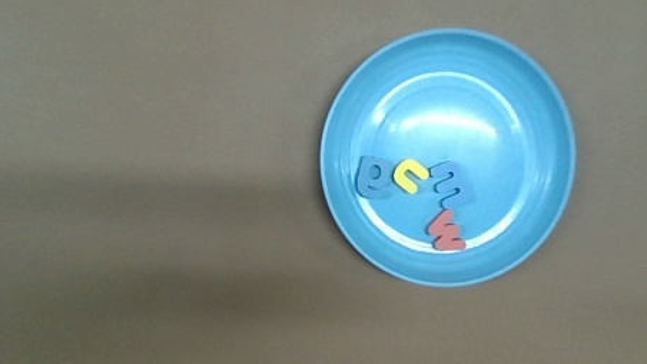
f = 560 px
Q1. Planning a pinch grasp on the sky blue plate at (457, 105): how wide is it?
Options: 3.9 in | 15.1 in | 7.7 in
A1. 7.7 in

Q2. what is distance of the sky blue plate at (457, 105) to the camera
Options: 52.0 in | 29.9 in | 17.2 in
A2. 17.2 in

